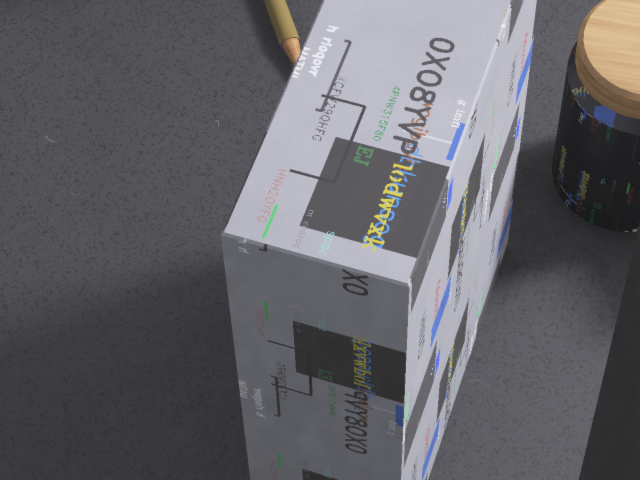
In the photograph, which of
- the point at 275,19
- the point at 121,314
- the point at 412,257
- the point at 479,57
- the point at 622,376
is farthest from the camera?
the point at 275,19

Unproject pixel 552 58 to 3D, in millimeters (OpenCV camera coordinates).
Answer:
(106, -83, 834)

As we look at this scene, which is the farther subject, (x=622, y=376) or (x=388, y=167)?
(x=388, y=167)

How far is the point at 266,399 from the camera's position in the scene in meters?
0.613

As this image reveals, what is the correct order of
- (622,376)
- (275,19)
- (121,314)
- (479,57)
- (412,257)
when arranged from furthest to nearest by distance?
(275,19)
(121,314)
(479,57)
(412,257)
(622,376)

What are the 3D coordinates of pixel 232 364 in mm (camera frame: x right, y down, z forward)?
(-36, 51, 752)

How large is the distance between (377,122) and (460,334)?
0.534 feet

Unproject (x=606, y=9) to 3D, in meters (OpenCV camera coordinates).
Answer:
(0.114, -0.092, 0.725)

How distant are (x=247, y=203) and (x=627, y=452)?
0.131 metres

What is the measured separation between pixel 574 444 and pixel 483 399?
41mm

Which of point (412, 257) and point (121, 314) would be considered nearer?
point (412, 257)

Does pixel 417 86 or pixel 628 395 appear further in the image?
pixel 417 86

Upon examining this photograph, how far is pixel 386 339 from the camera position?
0.551 m

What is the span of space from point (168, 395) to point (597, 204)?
0.643 feet

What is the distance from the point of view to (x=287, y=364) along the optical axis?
0.586 meters

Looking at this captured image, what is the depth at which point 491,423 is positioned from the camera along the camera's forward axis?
28.94 inches

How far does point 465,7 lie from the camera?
574 millimetres

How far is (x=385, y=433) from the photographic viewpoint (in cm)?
60.4

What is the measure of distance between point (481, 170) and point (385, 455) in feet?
0.334

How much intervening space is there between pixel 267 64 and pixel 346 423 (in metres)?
0.270

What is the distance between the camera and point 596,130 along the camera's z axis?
72.6 centimetres

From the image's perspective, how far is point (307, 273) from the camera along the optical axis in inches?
21.00

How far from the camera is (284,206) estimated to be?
536 mm
